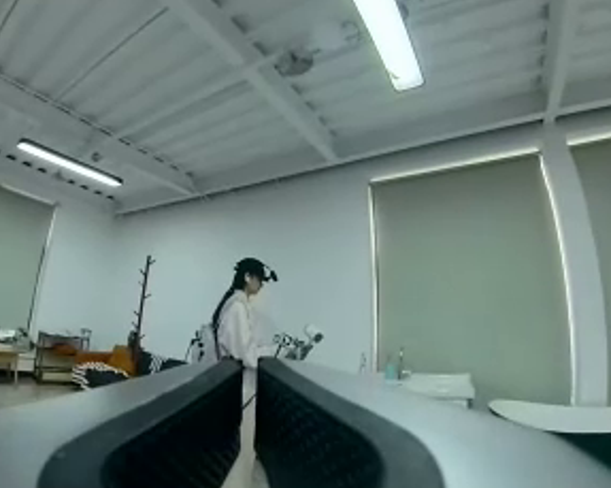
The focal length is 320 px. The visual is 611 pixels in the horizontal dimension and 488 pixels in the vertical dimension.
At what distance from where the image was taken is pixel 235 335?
1.756m

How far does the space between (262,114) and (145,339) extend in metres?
3.074

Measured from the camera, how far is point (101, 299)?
13.641 feet

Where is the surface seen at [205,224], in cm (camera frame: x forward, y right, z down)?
(372.3, -119.2, -21.8)

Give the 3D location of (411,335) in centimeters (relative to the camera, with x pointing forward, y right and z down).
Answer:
(257.6, 85.8, 73.7)

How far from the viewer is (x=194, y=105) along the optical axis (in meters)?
2.345

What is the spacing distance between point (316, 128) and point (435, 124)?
0.996 m

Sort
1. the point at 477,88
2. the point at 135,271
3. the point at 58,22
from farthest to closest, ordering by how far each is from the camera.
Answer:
the point at 135,271
the point at 477,88
the point at 58,22

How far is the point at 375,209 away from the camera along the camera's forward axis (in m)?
2.945

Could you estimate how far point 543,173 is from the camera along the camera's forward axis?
236.7cm

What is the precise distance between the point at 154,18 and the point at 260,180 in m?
1.934

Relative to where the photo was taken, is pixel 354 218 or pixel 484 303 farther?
pixel 354 218

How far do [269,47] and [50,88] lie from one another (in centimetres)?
184.8

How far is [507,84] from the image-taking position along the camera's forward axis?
2.122 meters

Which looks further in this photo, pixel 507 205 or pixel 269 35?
pixel 507 205

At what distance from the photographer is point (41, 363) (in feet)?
10.535

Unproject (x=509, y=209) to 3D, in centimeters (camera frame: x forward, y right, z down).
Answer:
(244.8, 165.7, -23.7)

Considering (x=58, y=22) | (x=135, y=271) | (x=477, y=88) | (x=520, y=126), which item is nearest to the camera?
(x=58, y=22)

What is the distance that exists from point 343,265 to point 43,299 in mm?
3896

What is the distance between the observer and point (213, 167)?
11.185ft

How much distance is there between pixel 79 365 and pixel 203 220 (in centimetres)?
237.8

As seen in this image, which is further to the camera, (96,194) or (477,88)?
(96,194)

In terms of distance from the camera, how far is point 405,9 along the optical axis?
4.379 feet
